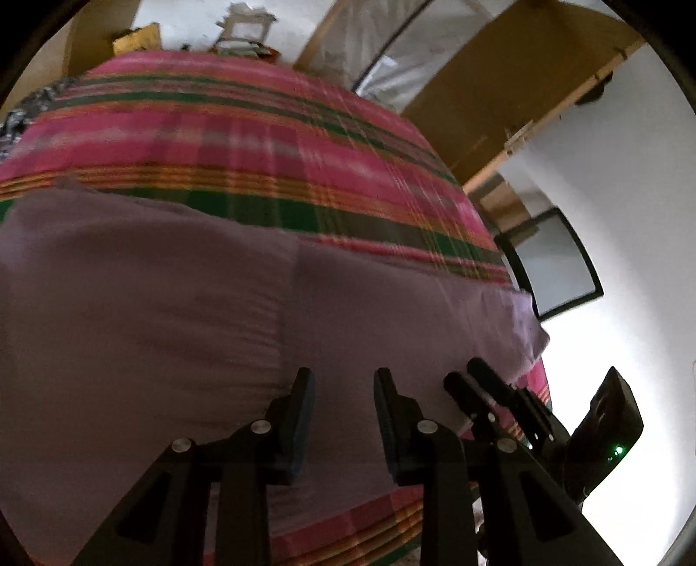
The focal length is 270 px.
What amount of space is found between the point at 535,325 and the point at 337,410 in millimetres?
387

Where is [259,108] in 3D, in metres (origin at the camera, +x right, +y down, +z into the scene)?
(-0.110, -0.254, 0.260)

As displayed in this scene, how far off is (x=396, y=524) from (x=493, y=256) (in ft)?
1.389

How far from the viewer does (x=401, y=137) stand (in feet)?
1.492

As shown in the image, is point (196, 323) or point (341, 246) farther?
point (341, 246)

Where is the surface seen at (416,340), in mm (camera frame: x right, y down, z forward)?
(56, 27, 204)

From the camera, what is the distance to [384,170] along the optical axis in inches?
13.05

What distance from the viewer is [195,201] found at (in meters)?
0.165

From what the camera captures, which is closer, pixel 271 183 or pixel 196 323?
pixel 196 323

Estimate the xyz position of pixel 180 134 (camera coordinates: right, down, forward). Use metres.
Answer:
(-0.159, -0.166, 0.181)

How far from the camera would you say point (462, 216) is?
1.331 ft

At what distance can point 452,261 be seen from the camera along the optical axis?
0.313 metres

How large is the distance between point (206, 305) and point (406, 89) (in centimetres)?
194.5

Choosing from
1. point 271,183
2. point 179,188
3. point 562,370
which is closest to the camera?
point 179,188

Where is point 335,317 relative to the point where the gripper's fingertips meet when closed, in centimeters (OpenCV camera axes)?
(-0.6, -2.7, 4.2)

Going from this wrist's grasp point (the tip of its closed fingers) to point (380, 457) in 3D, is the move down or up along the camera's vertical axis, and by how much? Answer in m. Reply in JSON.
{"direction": "down", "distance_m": 0.060}

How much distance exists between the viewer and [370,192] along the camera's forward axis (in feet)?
0.931

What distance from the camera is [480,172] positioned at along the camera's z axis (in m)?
0.855

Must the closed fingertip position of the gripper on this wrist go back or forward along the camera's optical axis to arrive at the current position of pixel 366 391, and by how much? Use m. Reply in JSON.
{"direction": "forward", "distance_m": 0.032}

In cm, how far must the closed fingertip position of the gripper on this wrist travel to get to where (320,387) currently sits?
2.6

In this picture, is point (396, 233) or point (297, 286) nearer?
point (297, 286)

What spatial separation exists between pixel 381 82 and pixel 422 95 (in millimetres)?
284

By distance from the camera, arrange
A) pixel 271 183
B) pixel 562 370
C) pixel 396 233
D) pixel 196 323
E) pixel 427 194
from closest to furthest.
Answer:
pixel 196 323 → pixel 271 183 → pixel 396 233 → pixel 427 194 → pixel 562 370

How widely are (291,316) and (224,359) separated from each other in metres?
0.049

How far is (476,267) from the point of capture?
1.135 feet

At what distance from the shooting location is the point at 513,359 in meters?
0.280

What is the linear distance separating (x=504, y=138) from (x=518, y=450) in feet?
3.642
